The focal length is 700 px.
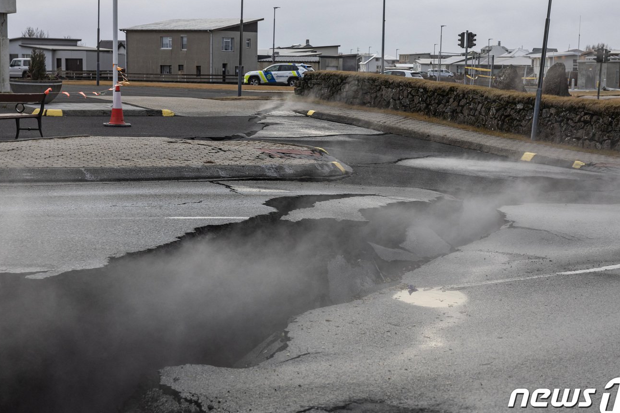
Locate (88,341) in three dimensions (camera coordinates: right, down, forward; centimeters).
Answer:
(-137, 83, 436)

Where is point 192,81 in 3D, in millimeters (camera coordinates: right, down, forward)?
(-9588, -10216, 57392)

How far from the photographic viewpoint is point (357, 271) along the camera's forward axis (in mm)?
6144

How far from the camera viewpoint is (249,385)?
12.7ft

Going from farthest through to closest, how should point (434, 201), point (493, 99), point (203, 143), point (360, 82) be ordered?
1. point (360, 82)
2. point (493, 99)
3. point (203, 143)
4. point (434, 201)

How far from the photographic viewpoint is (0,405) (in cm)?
368

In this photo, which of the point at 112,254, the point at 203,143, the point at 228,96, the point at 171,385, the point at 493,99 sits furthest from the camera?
the point at 228,96

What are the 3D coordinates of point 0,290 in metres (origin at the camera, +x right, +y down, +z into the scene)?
(-2.17, 0.59, 4.94)

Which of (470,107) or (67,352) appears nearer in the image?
(67,352)

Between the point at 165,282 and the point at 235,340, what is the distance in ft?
3.57

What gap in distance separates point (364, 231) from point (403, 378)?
134 inches

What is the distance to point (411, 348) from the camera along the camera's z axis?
4.39 meters

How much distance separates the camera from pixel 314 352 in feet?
14.2

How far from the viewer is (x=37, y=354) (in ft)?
13.6

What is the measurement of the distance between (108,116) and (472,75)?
49737mm

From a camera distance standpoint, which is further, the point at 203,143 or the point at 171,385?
the point at 203,143

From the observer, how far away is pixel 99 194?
8869mm

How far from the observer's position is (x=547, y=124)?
55.7 ft

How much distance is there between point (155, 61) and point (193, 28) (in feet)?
16.0

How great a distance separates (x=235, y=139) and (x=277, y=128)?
9.28 ft

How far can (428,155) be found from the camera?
14419 mm

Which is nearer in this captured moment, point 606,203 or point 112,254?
point 112,254

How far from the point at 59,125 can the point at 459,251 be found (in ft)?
40.7
